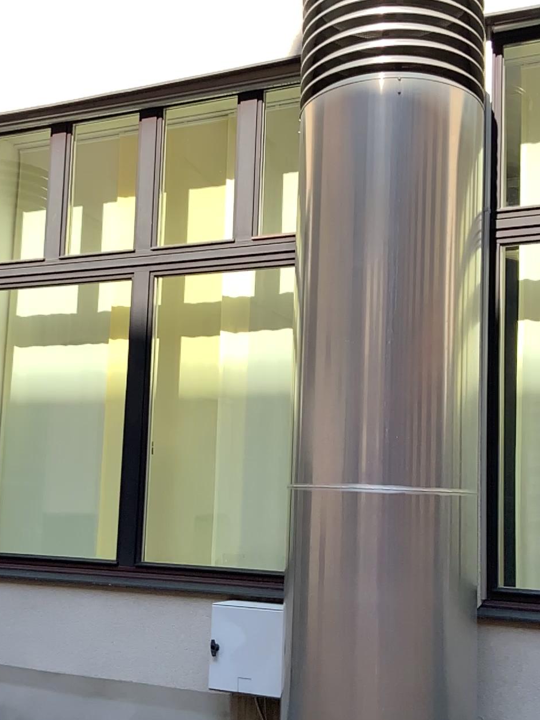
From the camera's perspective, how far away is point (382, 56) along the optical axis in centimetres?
379

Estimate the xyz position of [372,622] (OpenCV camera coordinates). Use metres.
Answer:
(0.39, 0.99, 3.41)

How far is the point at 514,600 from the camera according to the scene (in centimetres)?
408

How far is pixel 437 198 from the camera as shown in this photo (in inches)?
143

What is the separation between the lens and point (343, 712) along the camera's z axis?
3385 millimetres

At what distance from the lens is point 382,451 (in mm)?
3510

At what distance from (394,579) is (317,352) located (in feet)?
3.03

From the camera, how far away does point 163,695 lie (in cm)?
465

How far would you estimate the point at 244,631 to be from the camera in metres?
4.26

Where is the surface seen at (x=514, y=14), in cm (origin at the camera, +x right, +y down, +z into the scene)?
(116, -164, 444)

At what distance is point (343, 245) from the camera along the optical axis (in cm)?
365

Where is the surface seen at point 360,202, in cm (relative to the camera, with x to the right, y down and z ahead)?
(36, -62, 367)

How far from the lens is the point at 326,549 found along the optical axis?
3.52 m

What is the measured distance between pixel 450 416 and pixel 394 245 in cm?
71
